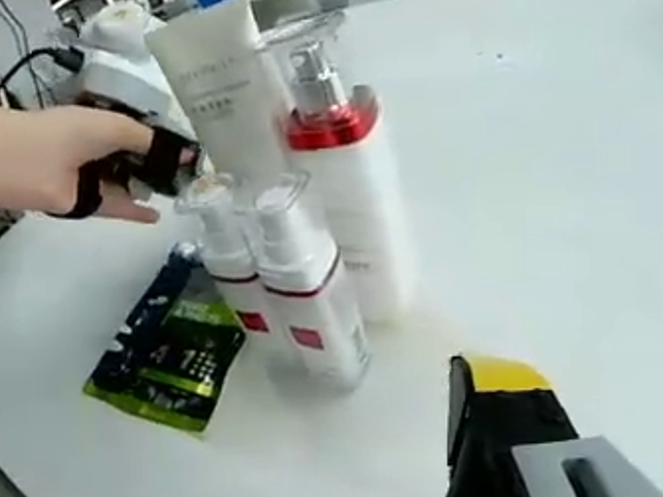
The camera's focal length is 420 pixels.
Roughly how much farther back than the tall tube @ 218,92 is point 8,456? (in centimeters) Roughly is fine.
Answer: 3
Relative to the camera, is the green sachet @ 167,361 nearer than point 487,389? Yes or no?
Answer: no
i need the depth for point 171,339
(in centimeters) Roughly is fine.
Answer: 27
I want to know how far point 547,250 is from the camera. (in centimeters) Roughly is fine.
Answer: 25
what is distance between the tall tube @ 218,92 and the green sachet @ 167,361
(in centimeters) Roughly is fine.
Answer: 18
